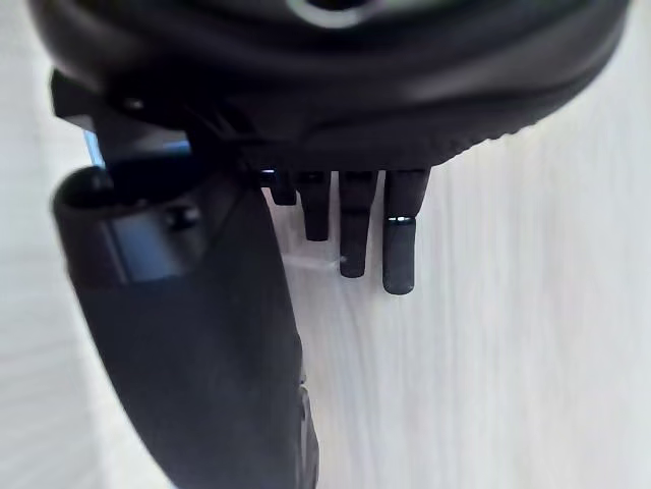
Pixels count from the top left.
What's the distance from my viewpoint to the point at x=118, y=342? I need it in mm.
47 mm
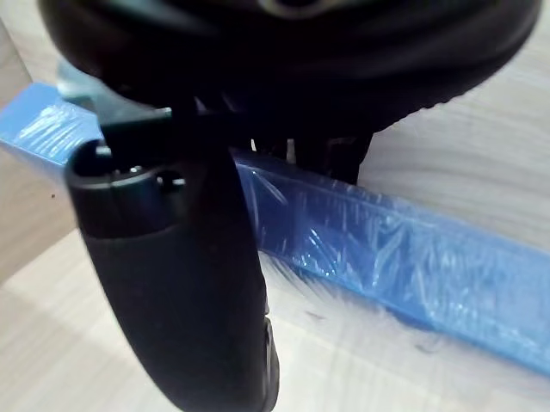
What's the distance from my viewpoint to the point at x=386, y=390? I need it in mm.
206 mm
